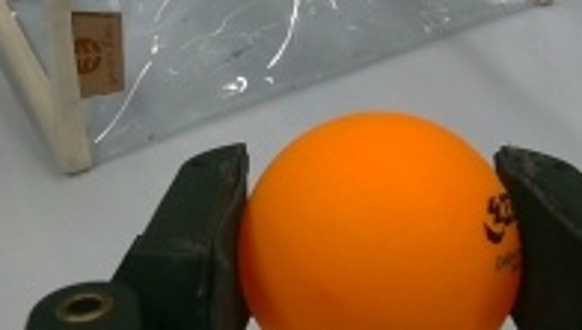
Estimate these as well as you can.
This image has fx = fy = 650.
Operator: which is nearer, the spot at pixel (375,43) or the orange ball at (375,254)
Robot: the orange ball at (375,254)
Operator: which is nearer, the spot at pixel (144,176) or the spot at pixel (399,78)
Robot: the spot at pixel (144,176)
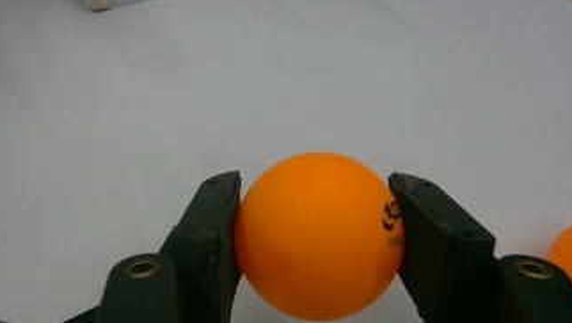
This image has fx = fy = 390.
Operator: which is nearer, the orange ping-pong ball at (317,235) or the spot at pixel (357,47)
Robot: the orange ping-pong ball at (317,235)
Operator: which is nearer, the spot at pixel (54,155) or the spot at pixel (278,89)
Robot: the spot at pixel (54,155)
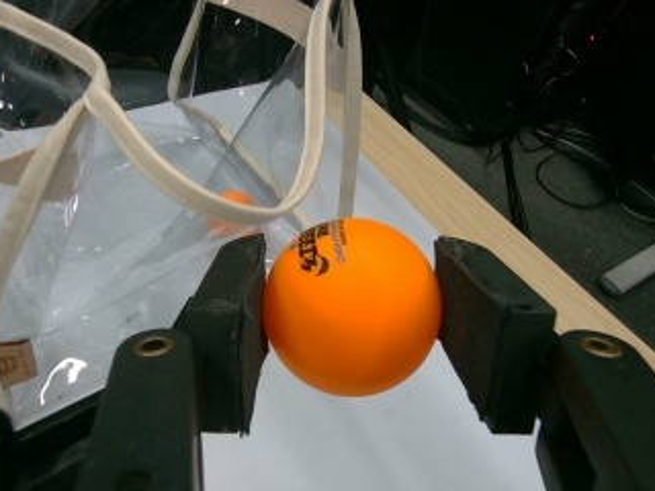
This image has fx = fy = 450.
Operator: which is nearer, the spot at pixel (559,158) or the orange ball at (353,305)
Robot: the orange ball at (353,305)
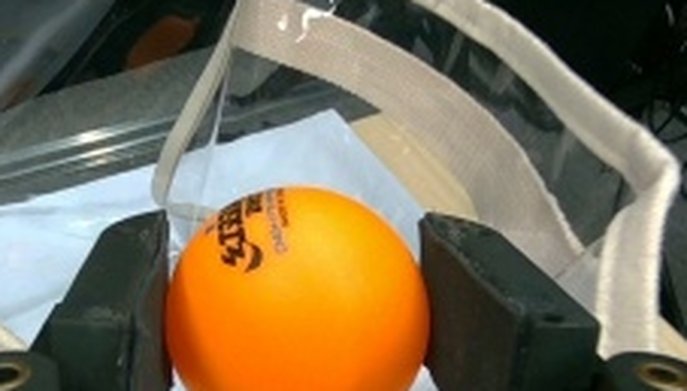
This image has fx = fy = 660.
Operator: which is nearer, the spot at pixel (355,25) or the orange ball at (298,316)
Robot: the orange ball at (298,316)
